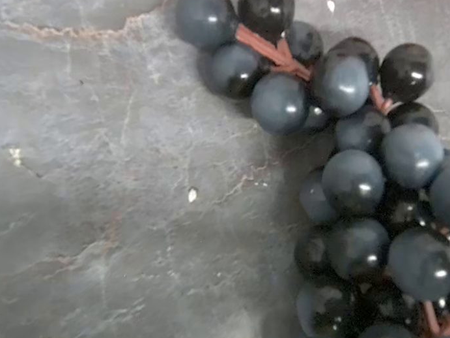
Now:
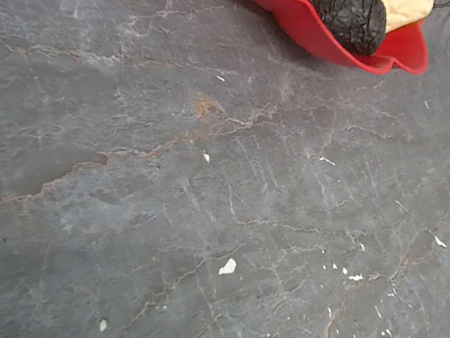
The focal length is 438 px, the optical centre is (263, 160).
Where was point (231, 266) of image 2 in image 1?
hidden
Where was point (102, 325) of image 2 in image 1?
[191, 195]
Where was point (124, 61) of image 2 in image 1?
out of view
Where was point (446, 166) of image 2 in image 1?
out of view
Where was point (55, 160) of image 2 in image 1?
out of view
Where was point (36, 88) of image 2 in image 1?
out of view
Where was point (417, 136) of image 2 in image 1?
out of view
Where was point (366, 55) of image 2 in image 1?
out of view
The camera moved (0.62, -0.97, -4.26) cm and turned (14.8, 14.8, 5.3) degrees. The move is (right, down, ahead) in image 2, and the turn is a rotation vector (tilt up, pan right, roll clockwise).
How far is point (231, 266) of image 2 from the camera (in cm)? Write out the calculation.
In image 1: hidden, so can't triangulate
Depth by eye ~ 21.1 cm
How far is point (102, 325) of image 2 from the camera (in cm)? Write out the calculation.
In image 1: (191, 195)
Lens distortion: small, but non-square pixels can throw off triangulation
Depth by eye ~ 16.3 cm
